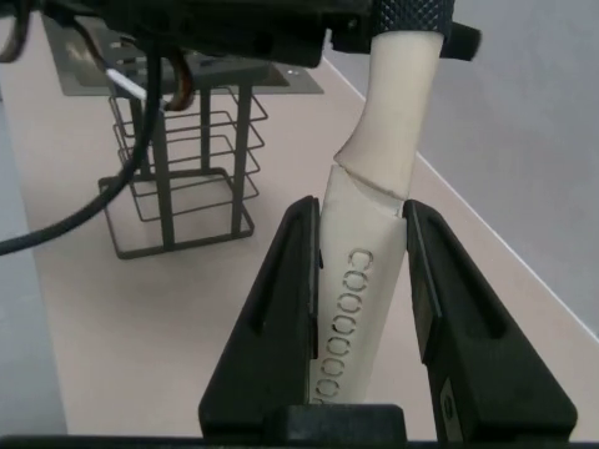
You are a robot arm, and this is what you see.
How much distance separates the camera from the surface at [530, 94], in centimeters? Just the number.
55.5

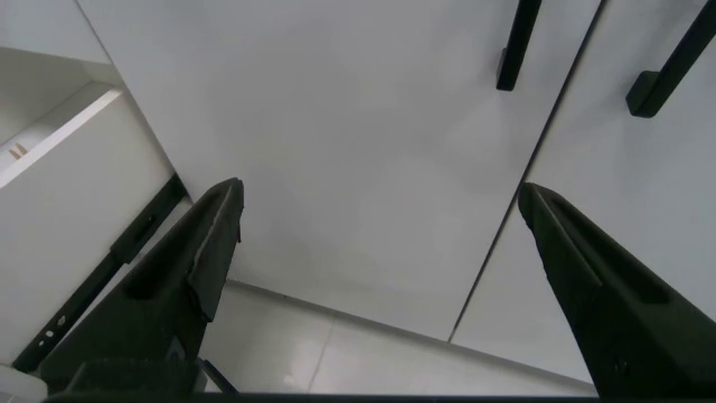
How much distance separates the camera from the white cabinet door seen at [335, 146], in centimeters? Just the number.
35.0

